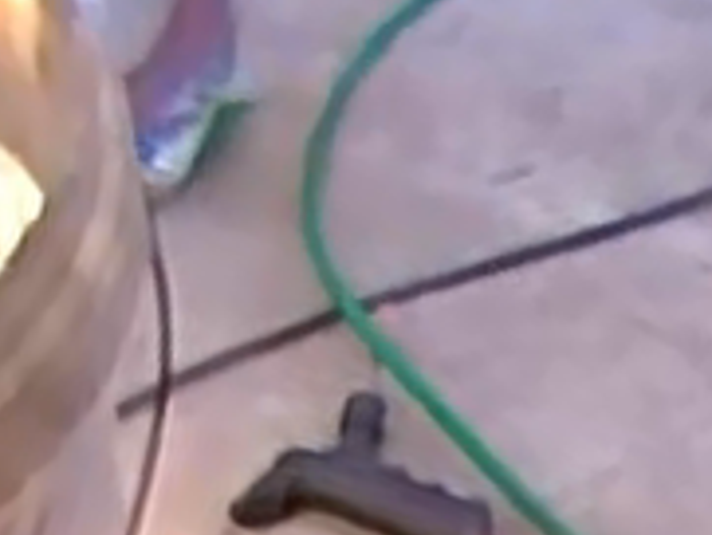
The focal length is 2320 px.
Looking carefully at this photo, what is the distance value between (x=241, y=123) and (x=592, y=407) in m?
0.277

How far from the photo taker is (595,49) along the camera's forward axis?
1.295m

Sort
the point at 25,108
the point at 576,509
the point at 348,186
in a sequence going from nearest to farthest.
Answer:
the point at 25,108 → the point at 576,509 → the point at 348,186

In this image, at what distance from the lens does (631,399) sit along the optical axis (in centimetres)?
106.3

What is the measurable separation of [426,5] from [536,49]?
74 millimetres

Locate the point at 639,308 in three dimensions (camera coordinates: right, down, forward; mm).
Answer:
(132, 19, 1106)

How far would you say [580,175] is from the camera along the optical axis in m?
1.203

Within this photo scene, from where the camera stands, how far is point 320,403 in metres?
1.059

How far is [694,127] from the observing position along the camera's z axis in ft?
4.050

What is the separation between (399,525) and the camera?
993mm

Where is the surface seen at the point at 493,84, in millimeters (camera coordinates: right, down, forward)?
(74, -98, 1253)

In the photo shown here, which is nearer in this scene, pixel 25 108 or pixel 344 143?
pixel 25 108

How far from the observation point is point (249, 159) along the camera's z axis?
1218mm

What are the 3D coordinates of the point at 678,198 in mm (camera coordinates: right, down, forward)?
(159, -35, 1175)

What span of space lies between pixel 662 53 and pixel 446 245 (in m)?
0.220

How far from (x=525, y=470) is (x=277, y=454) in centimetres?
10.8

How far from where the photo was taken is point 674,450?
1.039 metres

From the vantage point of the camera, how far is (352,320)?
43.12 inches

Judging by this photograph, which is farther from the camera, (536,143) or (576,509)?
(536,143)

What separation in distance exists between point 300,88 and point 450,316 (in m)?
0.216

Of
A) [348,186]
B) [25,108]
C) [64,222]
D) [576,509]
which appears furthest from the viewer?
[348,186]

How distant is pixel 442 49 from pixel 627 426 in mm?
305

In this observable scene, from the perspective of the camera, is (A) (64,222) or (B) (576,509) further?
(B) (576,509)
